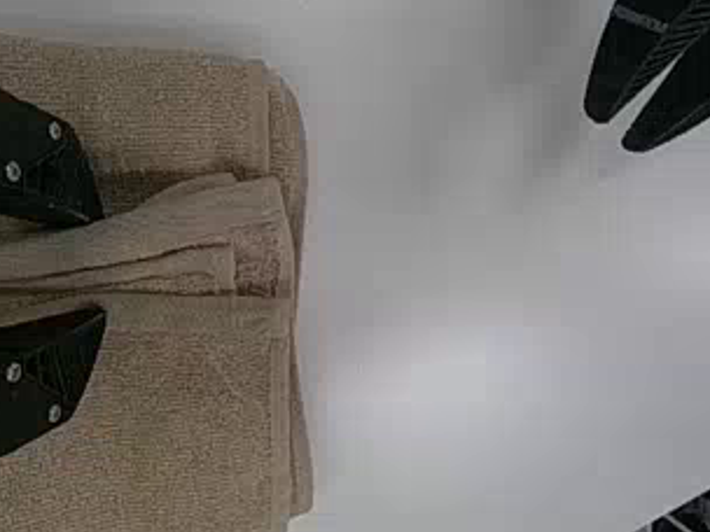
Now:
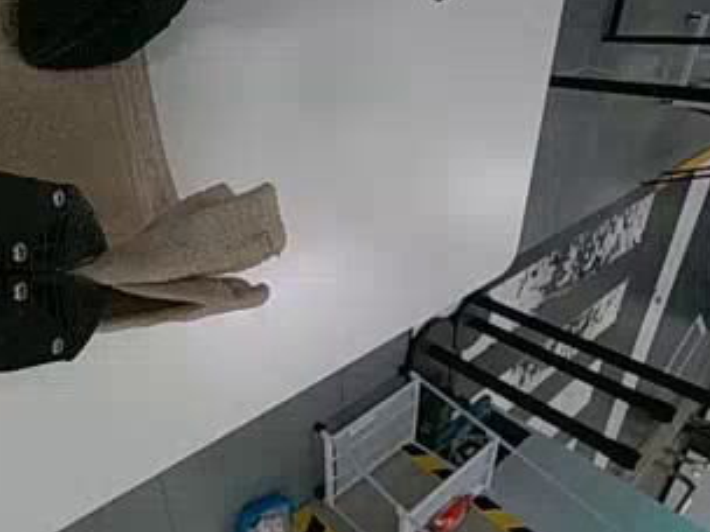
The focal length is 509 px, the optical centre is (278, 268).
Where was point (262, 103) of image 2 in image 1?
[437, 211]
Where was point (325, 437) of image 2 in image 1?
out of view
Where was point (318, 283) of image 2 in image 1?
[528, 453]
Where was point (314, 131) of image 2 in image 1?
[516, 241]
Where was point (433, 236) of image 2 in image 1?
out of view
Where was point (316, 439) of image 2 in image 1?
out of view
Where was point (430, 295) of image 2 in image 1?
out of view
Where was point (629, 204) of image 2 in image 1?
out of view
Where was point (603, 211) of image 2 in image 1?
out of view
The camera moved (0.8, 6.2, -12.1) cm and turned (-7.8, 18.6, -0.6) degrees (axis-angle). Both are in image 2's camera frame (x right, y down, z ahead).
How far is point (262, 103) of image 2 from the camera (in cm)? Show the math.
In image 1: (437, 211)
Lens distortion: small
Without the rotation = (437, 211) rotated by (7.8, -18.6, 0.6) degrees = (269, 144)
Shift in y = 144 − 103 = 41 px
Pixels from centre = 144 − 268 = -124 px
Depth = (focal length × move down − pixels from centre × move ahead) / shift = (509 × 6.2 − (-124) × (-12.1)) / 41 = (3155.8 − 1500.4) / 41 = 1655.4 / 41 = 40.4 cm
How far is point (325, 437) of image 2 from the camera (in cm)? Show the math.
In image 1: out of view, so can't triangulate
Depth by eye ≈ 199.3 cm
